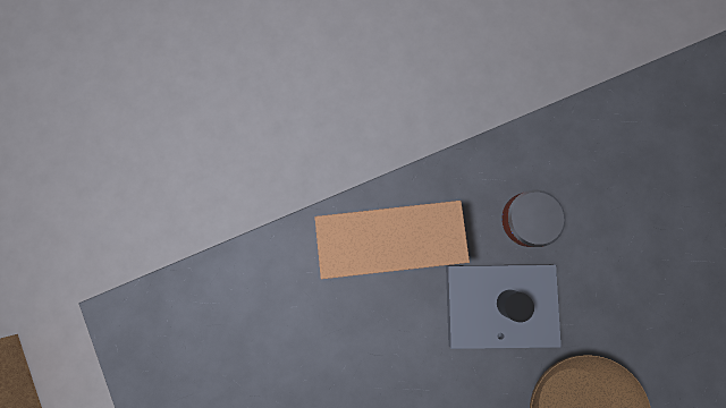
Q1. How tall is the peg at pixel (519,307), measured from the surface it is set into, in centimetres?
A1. 3.6

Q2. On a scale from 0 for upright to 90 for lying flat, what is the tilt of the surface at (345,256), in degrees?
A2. 90

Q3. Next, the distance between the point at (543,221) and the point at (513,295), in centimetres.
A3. 12.0

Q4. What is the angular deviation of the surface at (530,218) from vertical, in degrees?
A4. 90

